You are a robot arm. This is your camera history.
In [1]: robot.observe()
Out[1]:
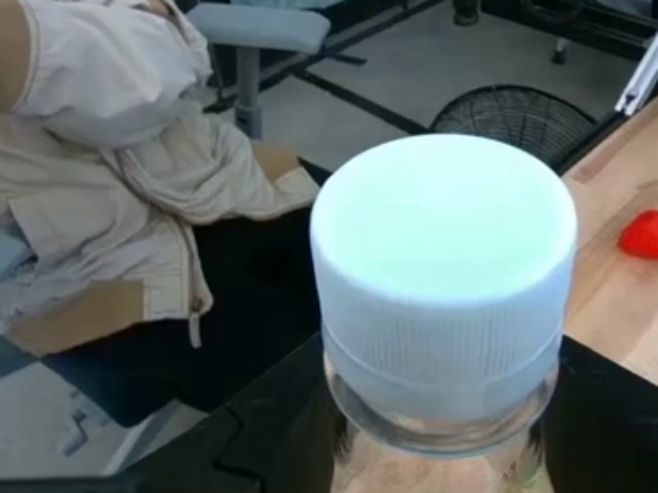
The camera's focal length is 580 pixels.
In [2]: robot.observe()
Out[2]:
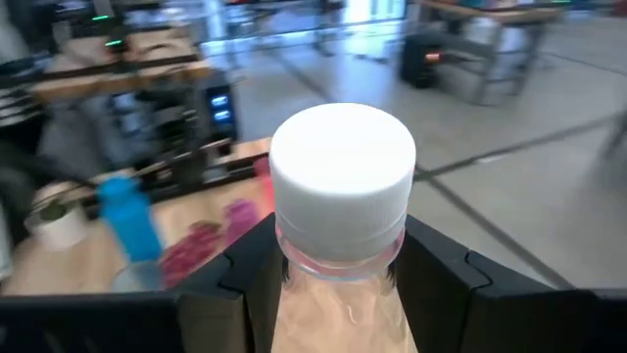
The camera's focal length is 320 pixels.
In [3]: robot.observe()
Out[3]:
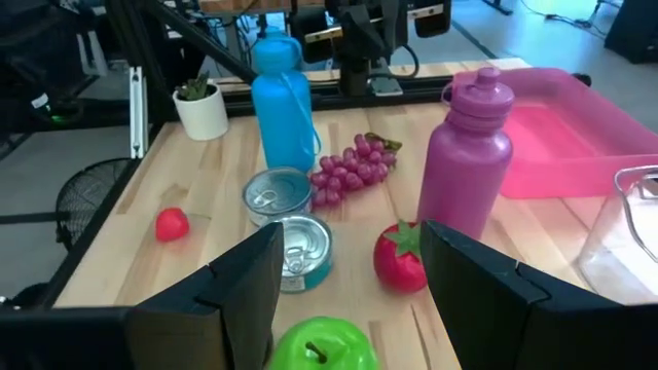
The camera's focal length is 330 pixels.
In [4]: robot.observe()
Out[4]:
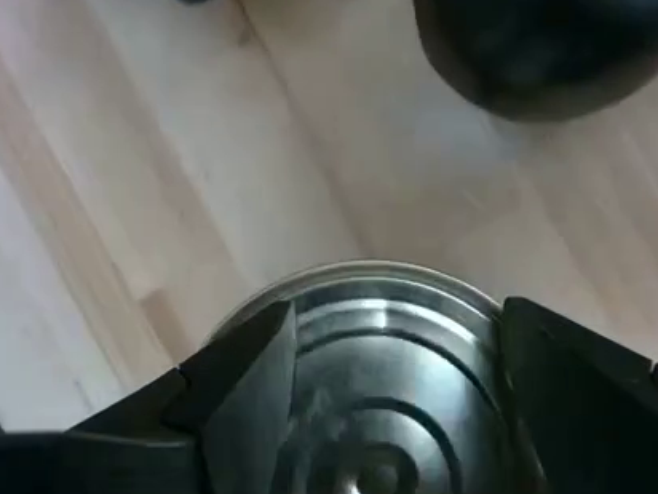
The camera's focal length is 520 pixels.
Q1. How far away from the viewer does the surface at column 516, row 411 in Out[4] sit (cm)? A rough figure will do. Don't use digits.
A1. eleven centimetres

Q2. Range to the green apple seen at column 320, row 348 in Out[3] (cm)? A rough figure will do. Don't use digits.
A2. twenty-three centimetres

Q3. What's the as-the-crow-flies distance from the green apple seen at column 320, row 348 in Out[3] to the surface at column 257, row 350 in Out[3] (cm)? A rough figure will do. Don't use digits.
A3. seventeen centimetres

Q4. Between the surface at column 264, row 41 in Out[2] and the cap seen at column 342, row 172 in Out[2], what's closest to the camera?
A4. the cap seen at column 342, row 172 in Out[2]

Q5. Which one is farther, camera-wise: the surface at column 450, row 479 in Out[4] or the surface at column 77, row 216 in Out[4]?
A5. the surface at column 77, row 216 in Out[4]

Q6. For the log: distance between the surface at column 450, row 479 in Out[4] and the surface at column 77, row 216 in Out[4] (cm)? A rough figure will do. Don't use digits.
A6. sixteen centimetres

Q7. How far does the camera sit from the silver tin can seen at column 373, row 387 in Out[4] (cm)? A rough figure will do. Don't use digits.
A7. eleven centimetres

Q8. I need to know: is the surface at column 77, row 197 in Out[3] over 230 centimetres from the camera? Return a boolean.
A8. false

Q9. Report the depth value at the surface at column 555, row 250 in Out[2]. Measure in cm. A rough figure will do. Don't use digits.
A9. one hundred seventy-four centimetres

